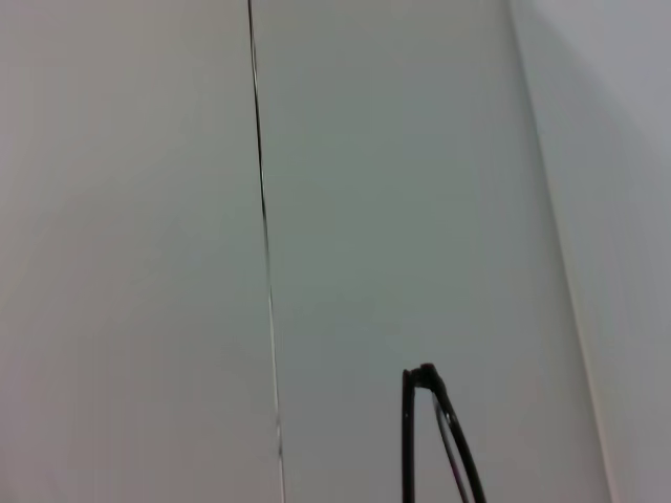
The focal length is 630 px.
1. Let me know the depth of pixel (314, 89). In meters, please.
0.831 meters
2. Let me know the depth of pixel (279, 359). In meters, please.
0.729 meters
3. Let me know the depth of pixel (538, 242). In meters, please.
0.811 meters
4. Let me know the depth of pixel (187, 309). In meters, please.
0.737 meters
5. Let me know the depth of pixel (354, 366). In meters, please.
0.749 meters
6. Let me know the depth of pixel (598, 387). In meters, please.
0.792 meters
